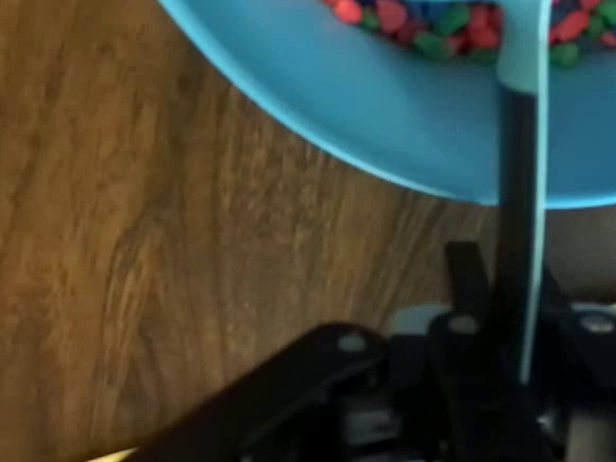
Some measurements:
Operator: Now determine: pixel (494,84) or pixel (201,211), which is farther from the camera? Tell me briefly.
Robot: My answer is pixel (201,211).
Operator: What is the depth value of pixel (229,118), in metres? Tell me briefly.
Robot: About 0.199 m from the camera.
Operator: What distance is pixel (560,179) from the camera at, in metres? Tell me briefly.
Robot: The camera is 0.150 m from pixel (560,179).
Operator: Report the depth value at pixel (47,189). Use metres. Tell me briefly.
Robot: Roughly 0.202 m.
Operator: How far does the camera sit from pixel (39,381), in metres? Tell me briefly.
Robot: That's 0.228 m.
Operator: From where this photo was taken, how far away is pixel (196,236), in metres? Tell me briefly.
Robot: The camera is 0.214 m from pixel (196,236).
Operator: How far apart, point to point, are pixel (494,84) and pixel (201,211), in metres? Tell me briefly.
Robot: About 0.086 m, straight-line.
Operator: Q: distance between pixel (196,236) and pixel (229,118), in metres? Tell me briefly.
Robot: Straight line: 0.035 m.
